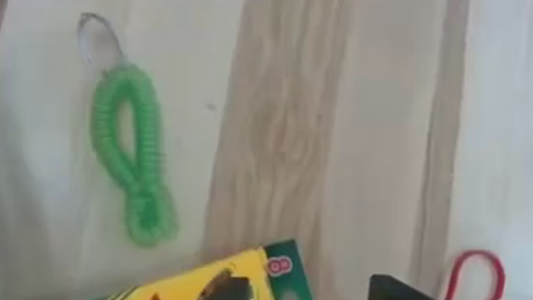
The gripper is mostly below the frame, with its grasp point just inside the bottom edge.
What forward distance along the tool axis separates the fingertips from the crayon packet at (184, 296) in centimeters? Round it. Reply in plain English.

About 6 cm.

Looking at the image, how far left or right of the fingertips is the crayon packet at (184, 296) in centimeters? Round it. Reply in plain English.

4 cm left to line up with the crayon packet at (184, 296).

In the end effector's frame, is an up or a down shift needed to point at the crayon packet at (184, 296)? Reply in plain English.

To aim directly at the crayon packet at (184, 296), the end effector must shift, in its own frame, down.

